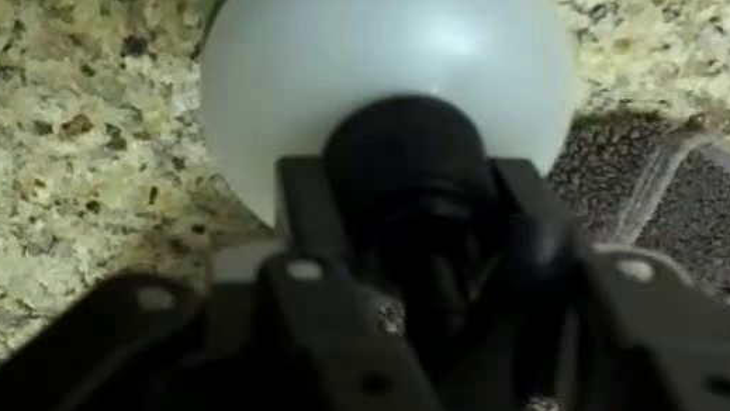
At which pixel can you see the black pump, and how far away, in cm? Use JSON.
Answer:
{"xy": [407, 144], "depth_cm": 16.7}

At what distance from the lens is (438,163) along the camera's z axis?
0.16 metres

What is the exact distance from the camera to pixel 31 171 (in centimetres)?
34.3

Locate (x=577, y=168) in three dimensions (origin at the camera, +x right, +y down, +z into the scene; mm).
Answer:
(63, -12, 324)

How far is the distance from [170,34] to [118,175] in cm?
6.1

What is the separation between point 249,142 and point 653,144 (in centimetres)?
17.4

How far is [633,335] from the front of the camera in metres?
0.12

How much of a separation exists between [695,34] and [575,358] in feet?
0.65

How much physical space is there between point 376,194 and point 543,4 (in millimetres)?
54

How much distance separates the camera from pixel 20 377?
0.10 meters

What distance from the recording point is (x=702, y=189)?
0.34m

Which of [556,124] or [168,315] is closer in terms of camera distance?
[168,315]

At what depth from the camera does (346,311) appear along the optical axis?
11.9 cm

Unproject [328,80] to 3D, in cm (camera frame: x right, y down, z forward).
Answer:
(-0.6, -2.2, 17.8)

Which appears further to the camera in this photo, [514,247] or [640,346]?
[514,247]

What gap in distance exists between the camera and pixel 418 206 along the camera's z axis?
15.8cm

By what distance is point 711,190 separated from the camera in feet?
1.12

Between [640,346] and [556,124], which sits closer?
[640,346]
